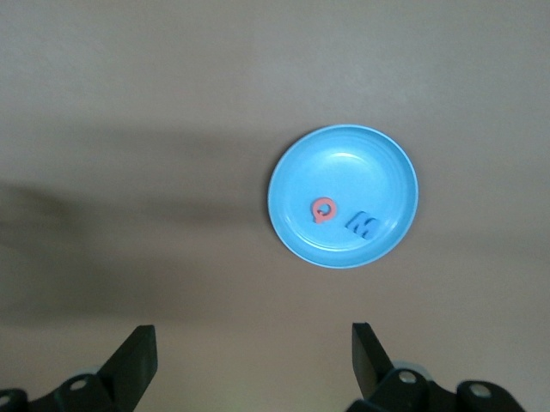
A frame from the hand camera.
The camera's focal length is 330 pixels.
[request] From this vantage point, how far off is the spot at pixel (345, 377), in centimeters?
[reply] The camera is 55.3 centimeters from the spot at pixel (345, 377).
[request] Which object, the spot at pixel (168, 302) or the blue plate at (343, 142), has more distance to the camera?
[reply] The spot at pixel (168, 302).
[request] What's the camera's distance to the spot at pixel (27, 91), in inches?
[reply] Around 16.8 inches.
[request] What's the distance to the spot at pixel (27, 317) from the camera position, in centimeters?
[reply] The spot at pixel (27, 317) sits about 52.7 centimeters away.
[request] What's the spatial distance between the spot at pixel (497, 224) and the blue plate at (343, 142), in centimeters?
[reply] The distance is about 25.6 centimeters.
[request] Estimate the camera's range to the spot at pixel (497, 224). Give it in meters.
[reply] 0.472 meters or so.
